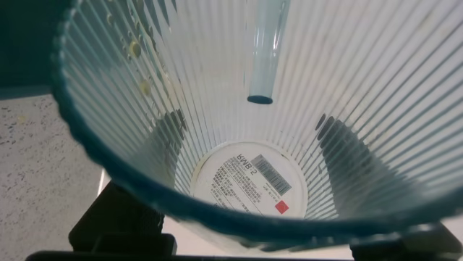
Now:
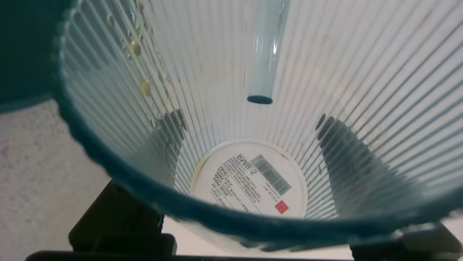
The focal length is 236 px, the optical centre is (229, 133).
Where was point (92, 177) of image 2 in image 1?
[87, 163]
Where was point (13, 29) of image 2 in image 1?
[54, 11]
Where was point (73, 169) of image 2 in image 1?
[70, 152]
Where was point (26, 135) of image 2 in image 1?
[34, 113]
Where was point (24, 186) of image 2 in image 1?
[22, 164]
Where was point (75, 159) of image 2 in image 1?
[74, 142]
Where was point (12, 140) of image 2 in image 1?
[20, 116]
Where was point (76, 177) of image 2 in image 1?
[72, 161]
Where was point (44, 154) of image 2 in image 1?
[47, 134]
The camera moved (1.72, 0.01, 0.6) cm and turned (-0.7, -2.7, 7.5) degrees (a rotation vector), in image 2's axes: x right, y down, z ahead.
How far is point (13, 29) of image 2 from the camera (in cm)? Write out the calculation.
In image 1: (54, 11)
Lens distortion: small
Corrected for the turn = (54, 11) rotated by (0.7, 2.7, -7.5) degrees = (56, 34)
Disparity in x = 56 − 13 = 43 px
Pixels from centre = 56 − 229 = -173 px
Depth = (focal length × move right − pixels from centre × move ahead) / disparity = (236 × 1.72 − (-173) × 0.6) / 43 = (405.92 − (-103.8)) / 43 = 509.72 / 43 = 11.9 cm
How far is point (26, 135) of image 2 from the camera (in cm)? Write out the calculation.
In image 1: (34, 113)
Lens distortion: small
Corrected for the turn = (34, 113) rotated by (0.7, 2.7, -7.5) degrees = (51, 135)
Disparity in x = 51 − 26 = 25 px
Pixels from centre = 51 − 229 = -178 px
Depth = (focal length × move right − pixels from centre × move ahead) / disparity = (236 × 1.72 − (-178) × 0.6) / 25 = (405.92 − (-106.8)) / 25 = 512.72 / 25 = 20.5 cm
